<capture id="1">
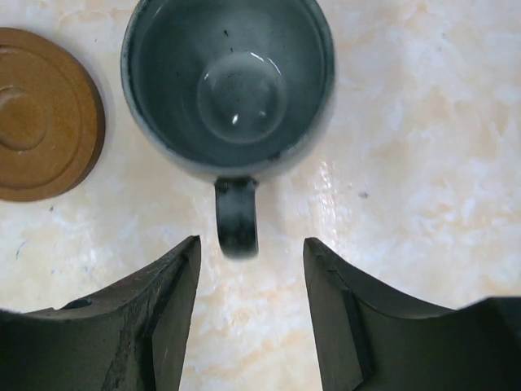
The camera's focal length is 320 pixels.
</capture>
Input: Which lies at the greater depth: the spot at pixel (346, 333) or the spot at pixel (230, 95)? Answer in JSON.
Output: {"answer": "spot at pixel (230, 95)"}
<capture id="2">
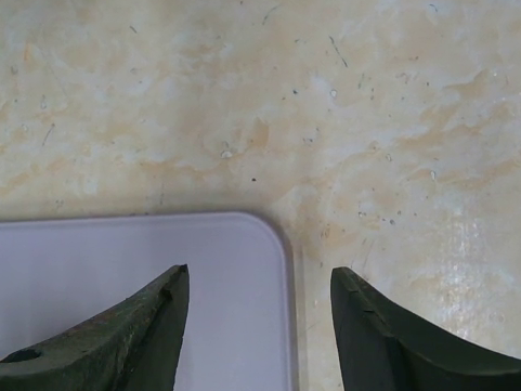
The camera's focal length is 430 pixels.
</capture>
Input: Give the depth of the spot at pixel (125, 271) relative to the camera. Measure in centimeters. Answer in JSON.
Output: {"answer_cm": 31.1}
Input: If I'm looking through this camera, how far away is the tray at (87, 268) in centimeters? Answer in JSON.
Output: {"answer_cm": 31.9}
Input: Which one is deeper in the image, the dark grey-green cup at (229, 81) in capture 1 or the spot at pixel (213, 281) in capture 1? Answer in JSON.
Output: {"answer": "spot at pixel (213, 281) in capture 1"}
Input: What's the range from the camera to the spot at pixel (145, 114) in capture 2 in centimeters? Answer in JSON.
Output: {"answer_cm": 31.6}
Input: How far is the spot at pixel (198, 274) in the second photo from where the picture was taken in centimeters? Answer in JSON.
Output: {"answer_cm": 29.9}
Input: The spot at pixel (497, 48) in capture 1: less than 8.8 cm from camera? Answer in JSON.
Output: {"answer": false}
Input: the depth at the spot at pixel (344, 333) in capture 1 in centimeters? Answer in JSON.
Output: {"answer_cm": 8.2}
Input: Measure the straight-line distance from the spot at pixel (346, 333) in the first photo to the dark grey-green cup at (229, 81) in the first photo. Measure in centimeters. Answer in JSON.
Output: {"answer_cm": 15.6}
